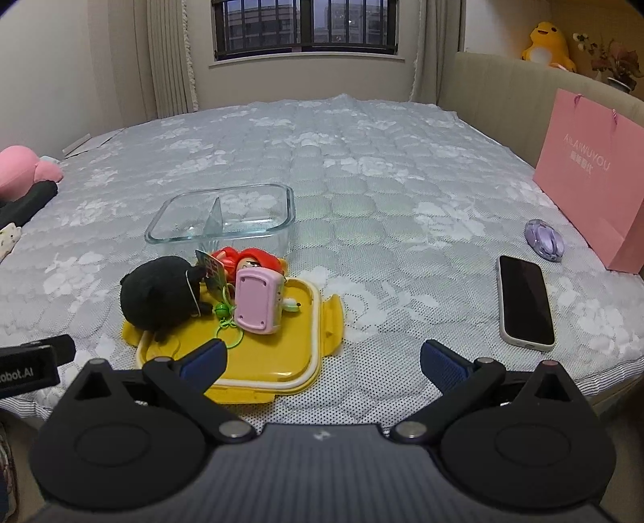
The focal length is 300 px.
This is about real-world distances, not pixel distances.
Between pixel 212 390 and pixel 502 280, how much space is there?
1.151 ft

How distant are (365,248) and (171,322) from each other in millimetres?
256

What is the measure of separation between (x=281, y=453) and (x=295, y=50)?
8.056 ft

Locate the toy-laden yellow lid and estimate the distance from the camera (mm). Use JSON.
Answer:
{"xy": [281, 362], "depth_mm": 263}

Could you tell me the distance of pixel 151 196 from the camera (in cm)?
54.6

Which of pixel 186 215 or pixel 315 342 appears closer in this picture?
pixel 315 342

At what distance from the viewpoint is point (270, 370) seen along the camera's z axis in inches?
10.07

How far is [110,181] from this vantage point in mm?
648

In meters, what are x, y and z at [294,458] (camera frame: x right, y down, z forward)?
(-0.005, 0.035, 0.048)

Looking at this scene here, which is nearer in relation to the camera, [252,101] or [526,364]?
[526,364]

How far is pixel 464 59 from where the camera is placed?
3.402 feet

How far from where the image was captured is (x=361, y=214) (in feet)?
1.509

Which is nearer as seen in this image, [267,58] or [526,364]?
[526,364]

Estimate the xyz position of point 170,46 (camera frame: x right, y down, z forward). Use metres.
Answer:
(-1.130, -1.669, 1.547)

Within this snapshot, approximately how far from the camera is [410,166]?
2.016 ft

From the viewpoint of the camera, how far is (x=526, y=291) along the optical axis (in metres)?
0.313

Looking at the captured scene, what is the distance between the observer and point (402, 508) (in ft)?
0.115

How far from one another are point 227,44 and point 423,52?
146.4 cm
